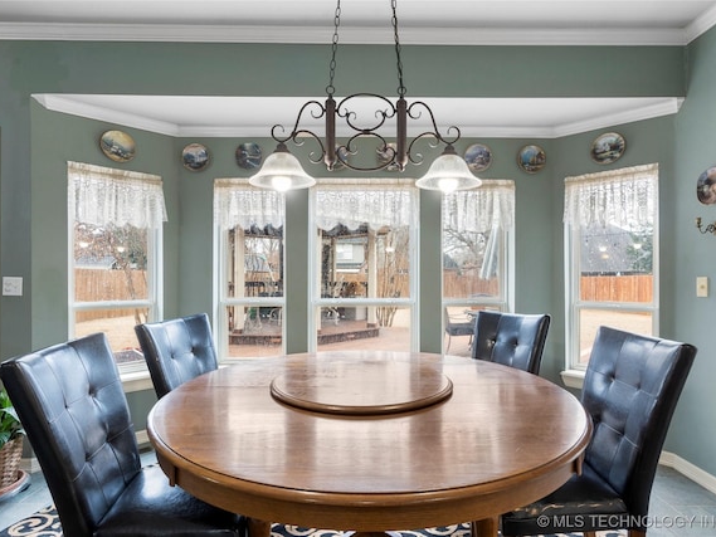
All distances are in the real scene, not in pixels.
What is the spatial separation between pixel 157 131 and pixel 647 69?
3220 mm

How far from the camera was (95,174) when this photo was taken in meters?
2.75

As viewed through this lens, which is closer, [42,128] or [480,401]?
[480,401]

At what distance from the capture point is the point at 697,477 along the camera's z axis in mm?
2301

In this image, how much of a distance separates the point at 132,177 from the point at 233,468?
2.61 m

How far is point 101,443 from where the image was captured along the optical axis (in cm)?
129

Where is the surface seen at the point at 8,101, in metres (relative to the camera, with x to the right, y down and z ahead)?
(-2.06, -0.99, 2.47)

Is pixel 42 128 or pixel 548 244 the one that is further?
pixel 548 244

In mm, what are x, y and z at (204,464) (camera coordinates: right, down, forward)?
(-347, 445, 941)

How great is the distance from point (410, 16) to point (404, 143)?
1248mm

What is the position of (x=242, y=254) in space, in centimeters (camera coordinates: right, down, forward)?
(-89, -11, 319)

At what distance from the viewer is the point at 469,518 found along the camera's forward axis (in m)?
0.87

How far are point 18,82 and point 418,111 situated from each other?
2.43 m

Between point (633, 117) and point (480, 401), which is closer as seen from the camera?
point (480, 401)

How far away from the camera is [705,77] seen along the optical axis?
2295mm

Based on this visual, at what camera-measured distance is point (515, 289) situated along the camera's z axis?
3081 millimetres

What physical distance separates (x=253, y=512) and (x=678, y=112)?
121 inches

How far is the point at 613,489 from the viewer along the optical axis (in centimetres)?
134

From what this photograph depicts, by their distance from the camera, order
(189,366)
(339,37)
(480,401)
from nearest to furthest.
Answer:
(480,401)
(189,366)
(339,37)

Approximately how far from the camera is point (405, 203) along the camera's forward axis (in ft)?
10.1

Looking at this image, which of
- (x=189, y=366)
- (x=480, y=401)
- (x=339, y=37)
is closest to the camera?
(x=480, y=401)

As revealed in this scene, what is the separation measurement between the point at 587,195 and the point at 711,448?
1668 mm

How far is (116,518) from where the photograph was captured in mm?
1191
